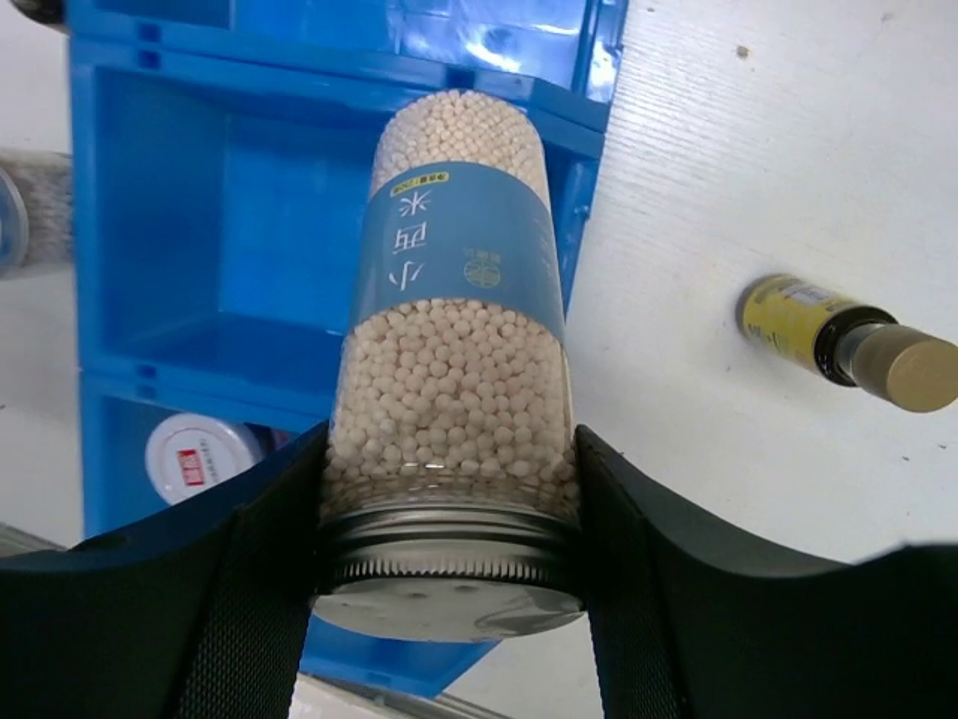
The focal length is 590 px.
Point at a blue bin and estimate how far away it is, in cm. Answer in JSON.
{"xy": [225, 171], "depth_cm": 35.5}
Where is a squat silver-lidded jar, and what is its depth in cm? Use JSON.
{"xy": [451, 508], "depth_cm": 10.0}
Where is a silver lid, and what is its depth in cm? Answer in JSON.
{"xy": [437, 572], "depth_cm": 9.6}
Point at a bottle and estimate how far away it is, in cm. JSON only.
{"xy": [843, 337], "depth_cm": 24.5}
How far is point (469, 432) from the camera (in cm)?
11.1
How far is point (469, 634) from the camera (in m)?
0.13
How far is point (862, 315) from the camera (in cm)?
24.7
